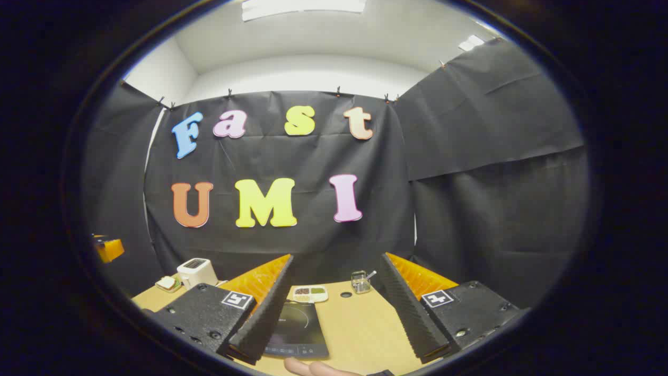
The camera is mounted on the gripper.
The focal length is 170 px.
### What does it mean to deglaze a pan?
loosening browned bits with liquid

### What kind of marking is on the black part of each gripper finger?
a black-and-white square marker

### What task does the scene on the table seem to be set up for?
probably preparing or cooking food

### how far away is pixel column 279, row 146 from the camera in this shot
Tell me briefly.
The depth of pixel column 279, row 146 is 963 millimeters.

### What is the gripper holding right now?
nothing

